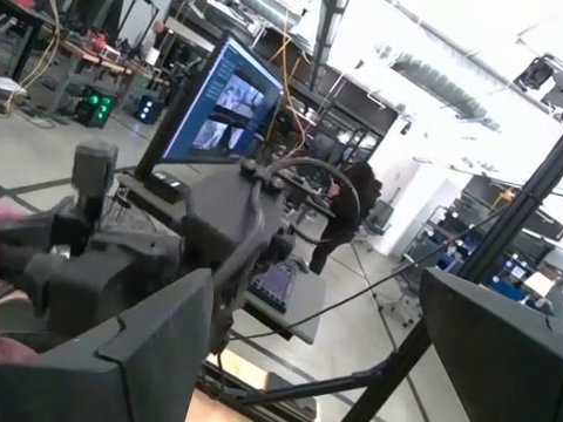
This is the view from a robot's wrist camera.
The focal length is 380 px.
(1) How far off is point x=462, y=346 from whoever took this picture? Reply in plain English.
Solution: The depth is 8.5 cm.
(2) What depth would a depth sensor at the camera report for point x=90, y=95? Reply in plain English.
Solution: The depth is 441.3 cm.
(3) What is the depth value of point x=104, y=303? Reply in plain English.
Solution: 23.6 cm.
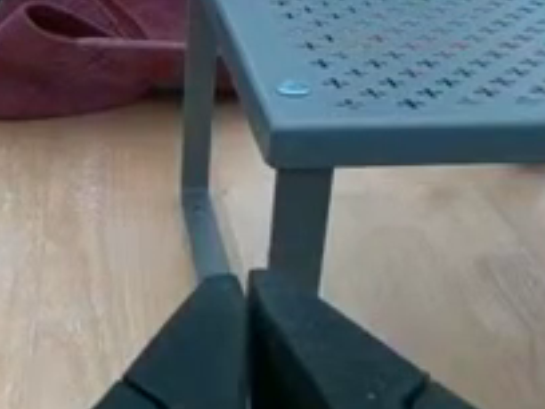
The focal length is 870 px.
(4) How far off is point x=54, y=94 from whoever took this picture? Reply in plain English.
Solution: The depth is 54.9 cm.
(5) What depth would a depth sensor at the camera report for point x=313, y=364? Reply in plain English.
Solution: The depth is 7.9 cm.
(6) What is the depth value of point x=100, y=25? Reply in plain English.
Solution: 58.5 cm.
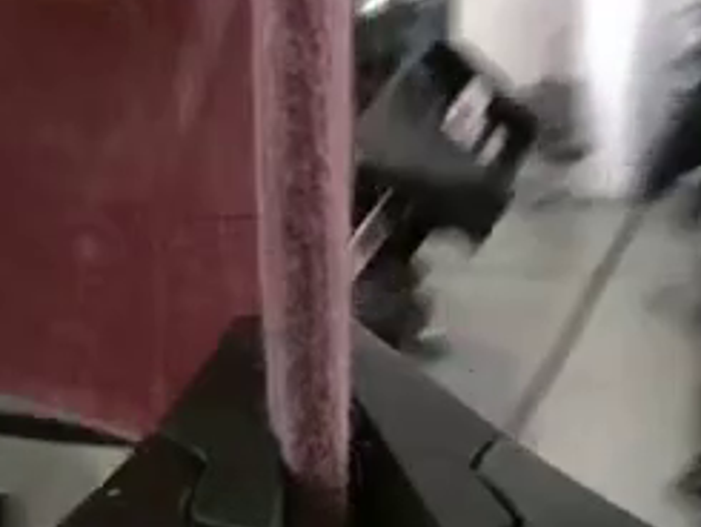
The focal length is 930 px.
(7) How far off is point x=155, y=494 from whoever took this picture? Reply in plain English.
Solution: The depth is 6.5 cm.
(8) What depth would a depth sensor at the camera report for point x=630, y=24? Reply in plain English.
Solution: The depth is 528.7 cm.
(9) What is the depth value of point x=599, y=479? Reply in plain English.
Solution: 323.7 cm.
